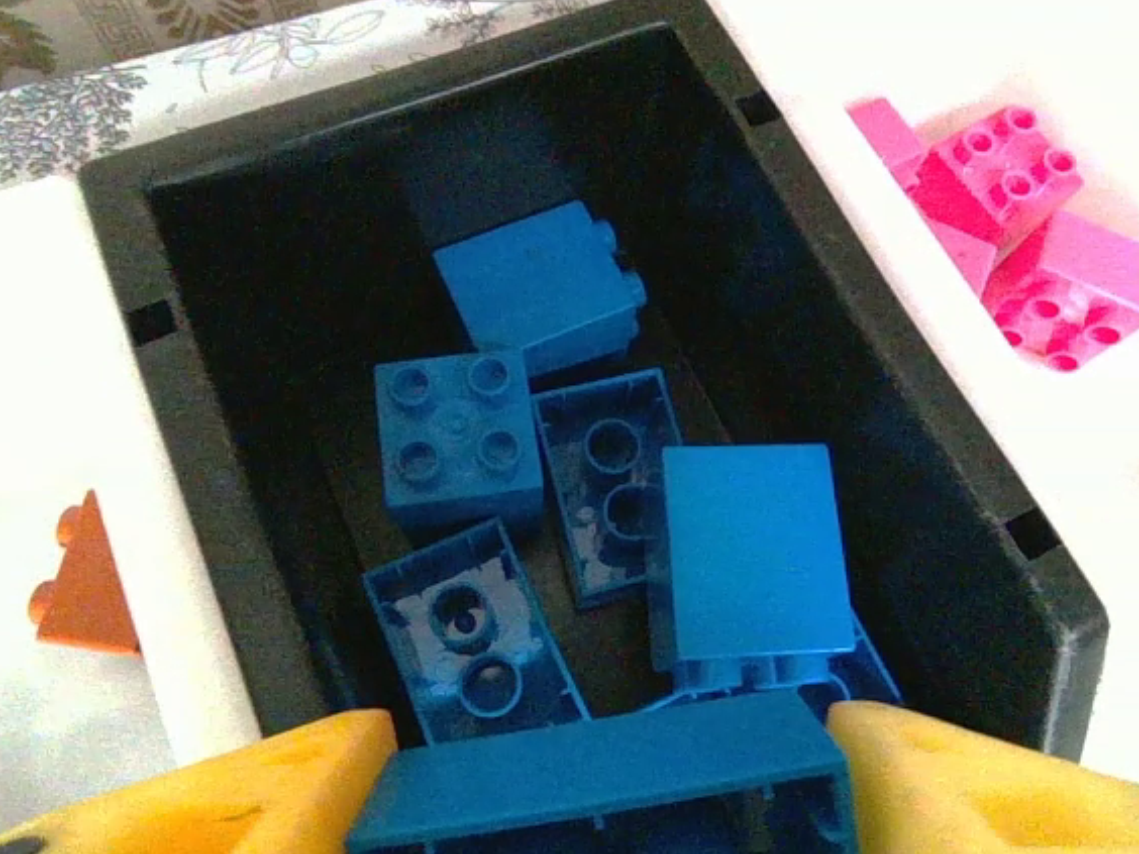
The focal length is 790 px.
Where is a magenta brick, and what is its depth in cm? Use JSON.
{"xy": [1079, 287], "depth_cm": 19.2}
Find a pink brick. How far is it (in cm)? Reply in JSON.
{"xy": [885, 130], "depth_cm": 20.2}
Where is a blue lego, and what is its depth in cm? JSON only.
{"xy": [693, 822], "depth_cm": 7.9}
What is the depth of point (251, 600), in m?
0.11
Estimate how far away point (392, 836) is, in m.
0.07
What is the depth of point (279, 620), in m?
0.11
